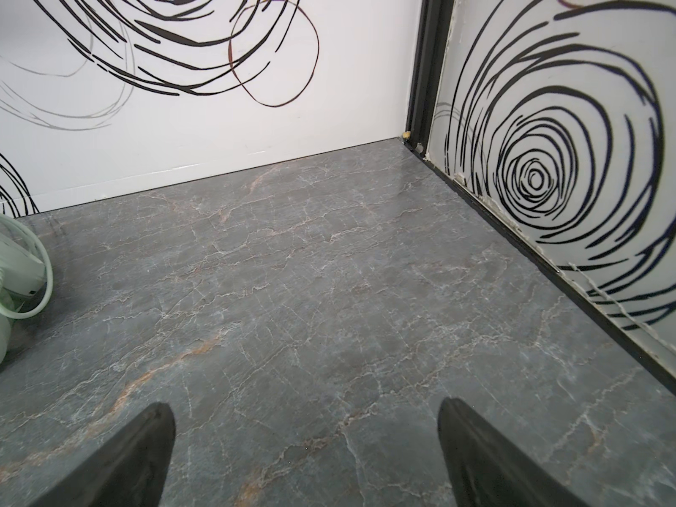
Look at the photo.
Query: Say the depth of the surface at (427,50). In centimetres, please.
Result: 41.2
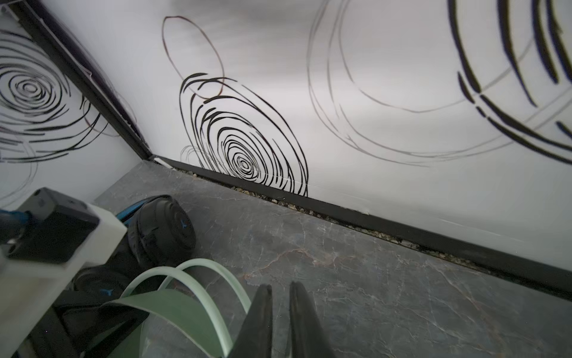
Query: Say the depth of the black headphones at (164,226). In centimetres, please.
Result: 26.2
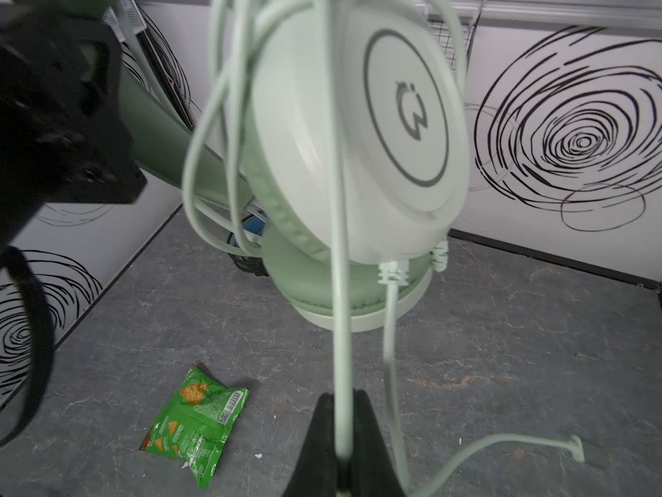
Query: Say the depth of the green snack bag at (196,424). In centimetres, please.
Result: 43.8
